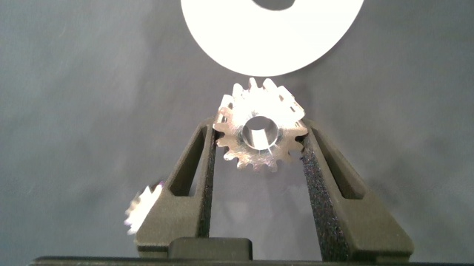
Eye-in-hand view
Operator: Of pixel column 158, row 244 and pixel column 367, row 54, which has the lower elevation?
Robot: pixel column 367, row 54
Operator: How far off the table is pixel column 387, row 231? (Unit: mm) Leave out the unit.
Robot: 146
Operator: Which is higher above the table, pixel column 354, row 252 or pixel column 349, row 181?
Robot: pixel column 354, row 252
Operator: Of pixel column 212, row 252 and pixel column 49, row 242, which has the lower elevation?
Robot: pixel column 49, row 242
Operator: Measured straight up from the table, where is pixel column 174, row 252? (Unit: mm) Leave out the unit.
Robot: 158
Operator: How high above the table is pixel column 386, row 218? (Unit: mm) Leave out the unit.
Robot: 142
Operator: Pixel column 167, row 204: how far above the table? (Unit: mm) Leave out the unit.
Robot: 145
